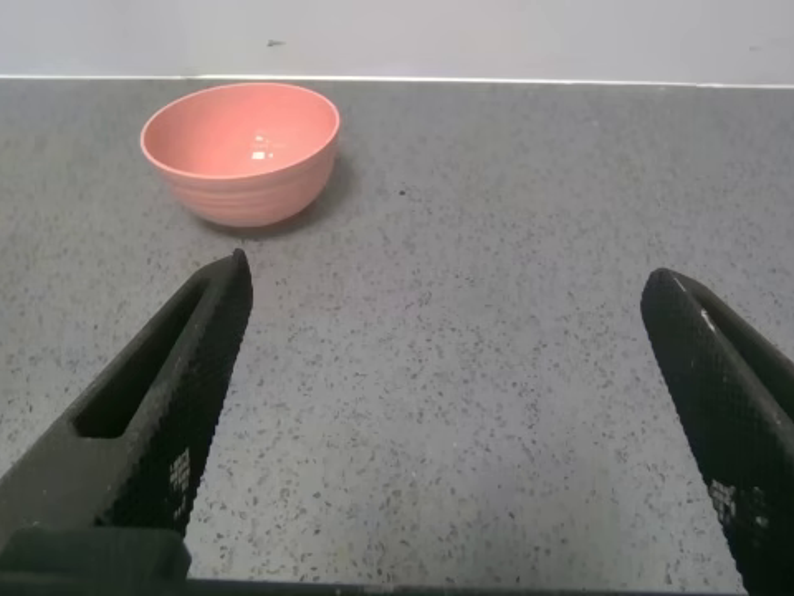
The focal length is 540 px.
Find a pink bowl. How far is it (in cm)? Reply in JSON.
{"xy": [242, 149], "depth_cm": 45.2}
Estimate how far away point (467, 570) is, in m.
0.242
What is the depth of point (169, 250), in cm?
40.7
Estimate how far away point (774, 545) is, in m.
0.078
